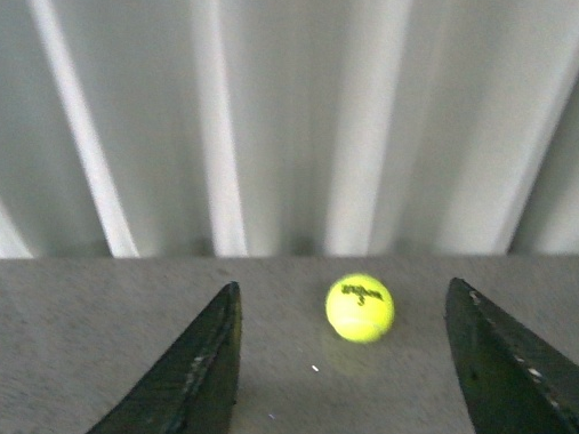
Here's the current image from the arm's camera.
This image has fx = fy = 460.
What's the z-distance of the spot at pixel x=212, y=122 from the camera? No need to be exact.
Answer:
I'd say 18 inches.
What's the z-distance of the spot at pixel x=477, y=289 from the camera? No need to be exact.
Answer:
I'd say 22 inches.
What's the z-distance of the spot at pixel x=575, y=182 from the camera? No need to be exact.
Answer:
I'd say 21 inches.
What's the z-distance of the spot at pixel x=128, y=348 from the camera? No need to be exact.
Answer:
I'd say 19 inches.
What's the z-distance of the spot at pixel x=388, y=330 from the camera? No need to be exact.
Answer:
I'd say 20 inches.
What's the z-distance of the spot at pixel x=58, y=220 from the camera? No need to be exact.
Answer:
I'd say 23 inches.
